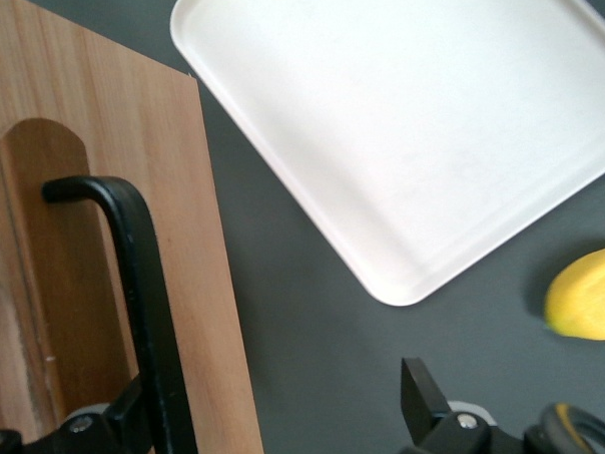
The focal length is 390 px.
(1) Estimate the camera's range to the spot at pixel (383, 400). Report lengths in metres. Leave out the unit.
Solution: 0.384
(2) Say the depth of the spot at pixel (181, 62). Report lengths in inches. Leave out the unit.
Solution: 16.6
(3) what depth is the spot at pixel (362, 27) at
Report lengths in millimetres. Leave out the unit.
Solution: 349
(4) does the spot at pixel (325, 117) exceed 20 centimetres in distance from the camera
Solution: yes
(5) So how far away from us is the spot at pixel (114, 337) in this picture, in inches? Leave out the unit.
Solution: 5.7
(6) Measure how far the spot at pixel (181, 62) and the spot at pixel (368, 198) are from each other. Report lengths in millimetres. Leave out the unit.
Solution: 252
